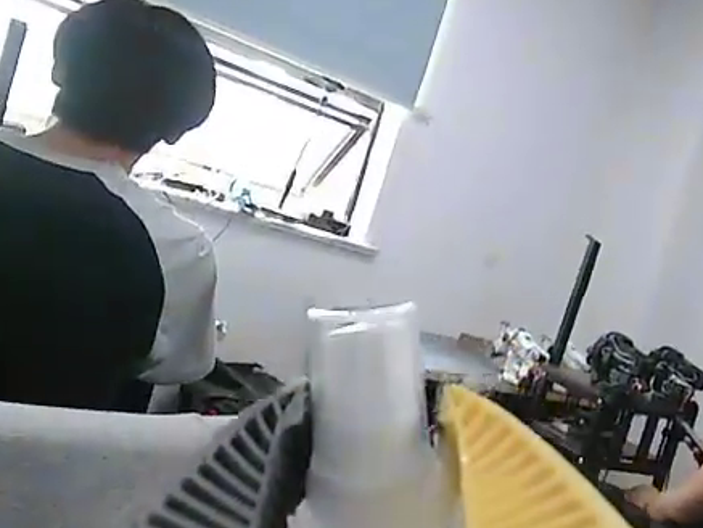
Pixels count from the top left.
Let me know the depth of the surface at (119,247).
Answer: Around 84 centimeters.
Let me know the depth of the surface at (280,20).
Answer: Around 215 centimeters.
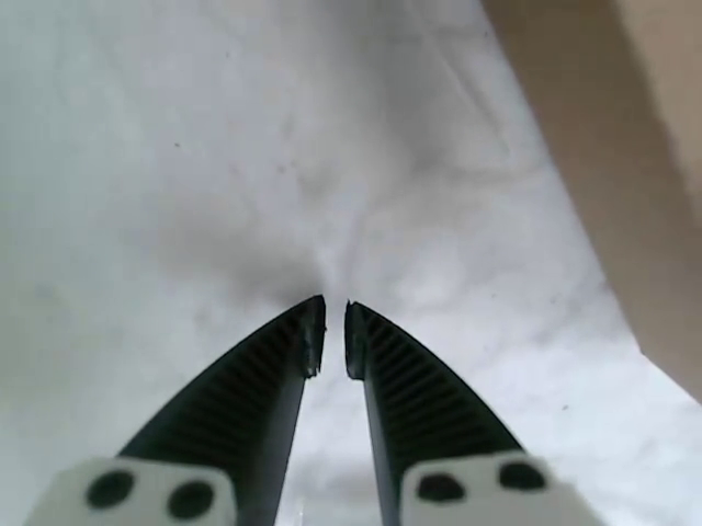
Let me know the depth of the surface at (106,220).
Answer: Around 12 centimeters.
Let me know the depth of the surface at (329,170).
Answer: Around 12 centimeters.
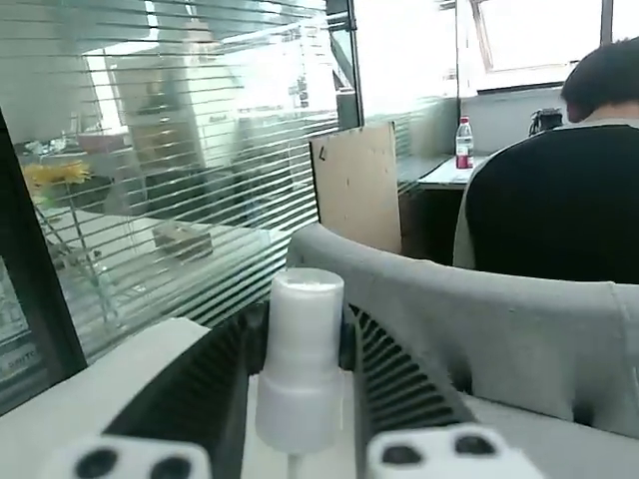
Let me know the depth of the surface at (69,314).
Answer: Around 69 centimeters.
Let me know the depth of the surface at (606,450).
Answer: Around 45 centimeters.
